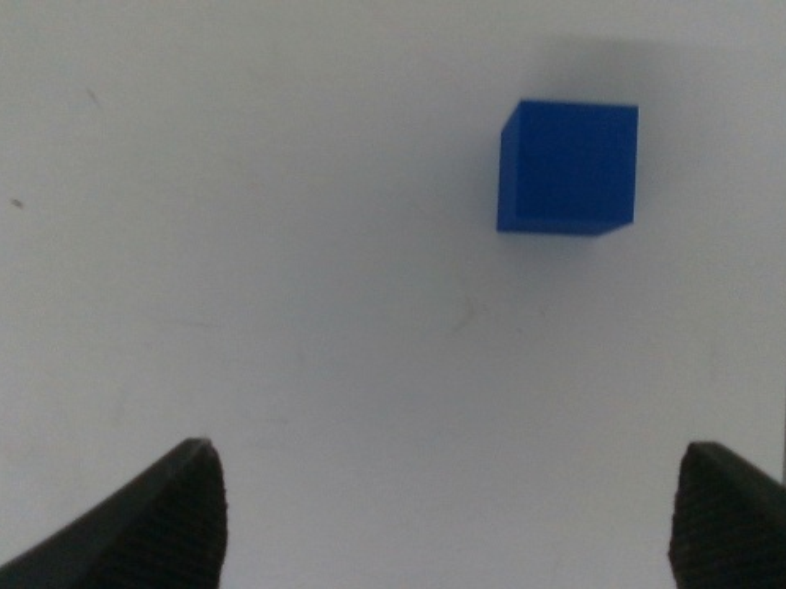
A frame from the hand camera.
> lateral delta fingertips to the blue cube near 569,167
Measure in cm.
Right: 5.7 centimetres.
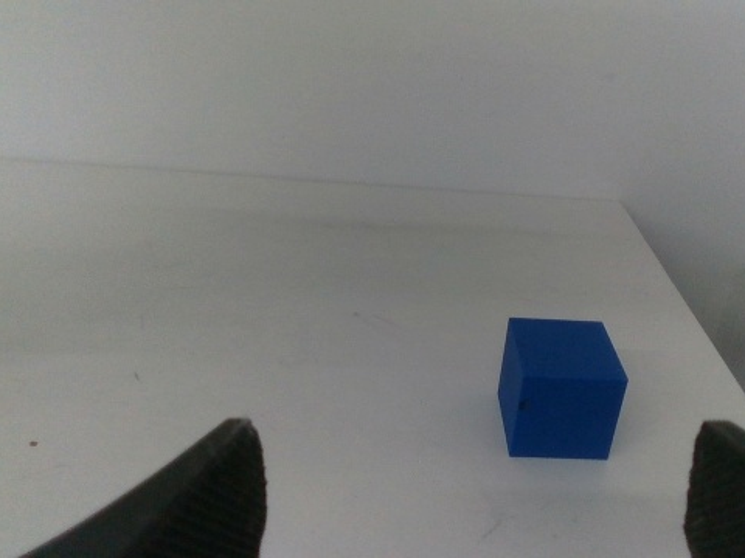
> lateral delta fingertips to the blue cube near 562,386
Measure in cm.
Right: 4.9 centimetres.
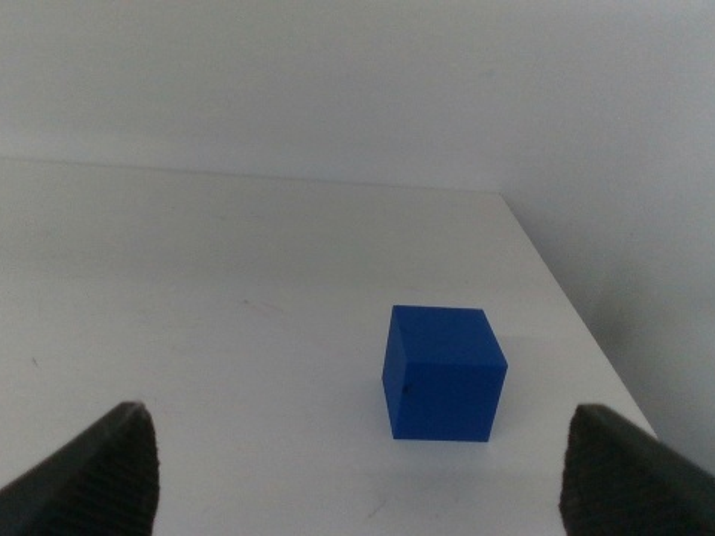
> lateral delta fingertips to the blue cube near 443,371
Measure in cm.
Right: 4.9 centimetres.
